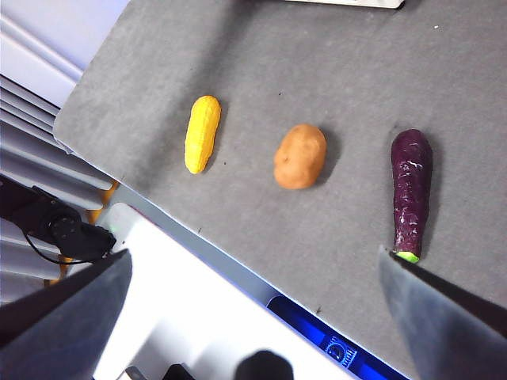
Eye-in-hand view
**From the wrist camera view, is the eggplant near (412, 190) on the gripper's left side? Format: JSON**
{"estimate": false}

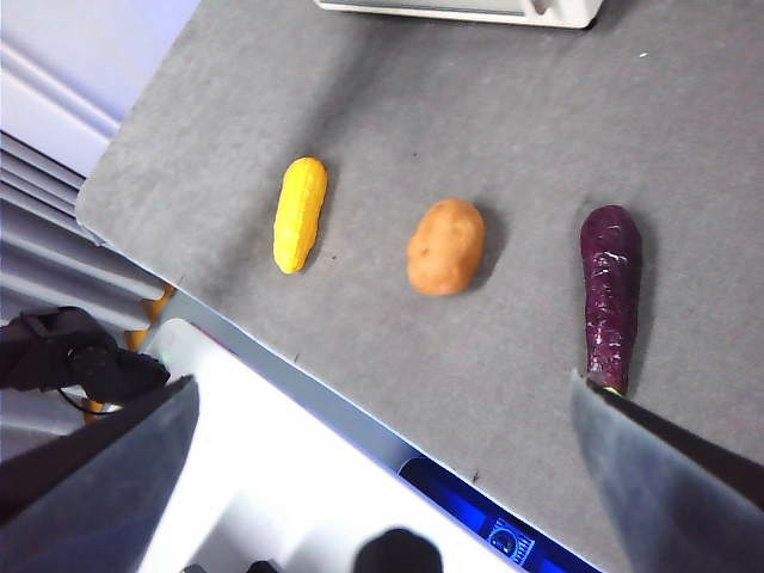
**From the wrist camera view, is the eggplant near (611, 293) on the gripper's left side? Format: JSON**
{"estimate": false}

